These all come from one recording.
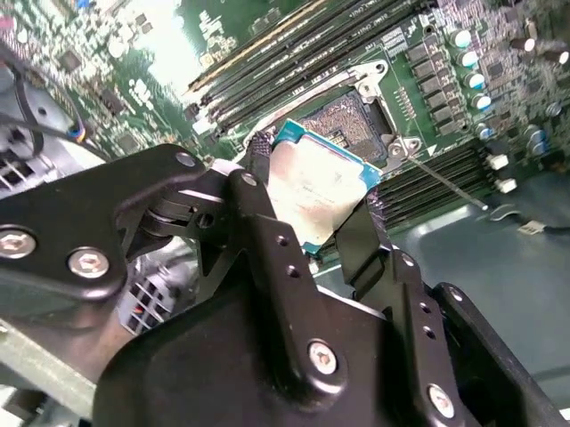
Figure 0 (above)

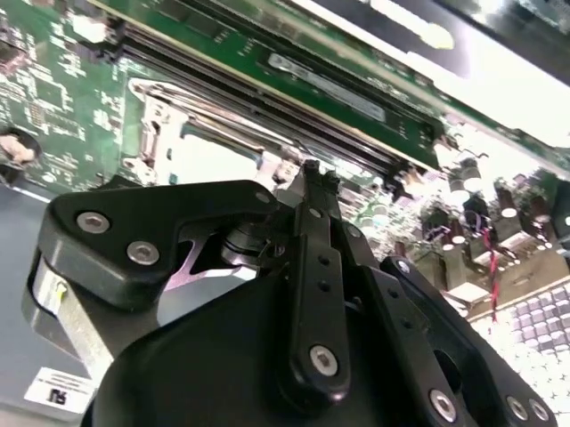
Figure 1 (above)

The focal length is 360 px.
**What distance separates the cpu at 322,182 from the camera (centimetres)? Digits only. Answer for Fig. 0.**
14.4

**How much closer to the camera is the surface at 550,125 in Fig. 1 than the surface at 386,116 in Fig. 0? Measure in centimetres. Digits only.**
15.0

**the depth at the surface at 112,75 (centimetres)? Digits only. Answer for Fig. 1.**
16.5

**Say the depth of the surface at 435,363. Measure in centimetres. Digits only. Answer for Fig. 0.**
7.5

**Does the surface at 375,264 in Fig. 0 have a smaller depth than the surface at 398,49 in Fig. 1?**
no

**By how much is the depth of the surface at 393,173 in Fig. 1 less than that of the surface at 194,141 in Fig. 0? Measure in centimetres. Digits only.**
7.6

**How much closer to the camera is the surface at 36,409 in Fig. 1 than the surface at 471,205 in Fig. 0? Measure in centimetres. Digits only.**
7.7

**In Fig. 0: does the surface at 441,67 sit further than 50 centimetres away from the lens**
no

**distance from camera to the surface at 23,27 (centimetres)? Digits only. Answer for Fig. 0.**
20.9

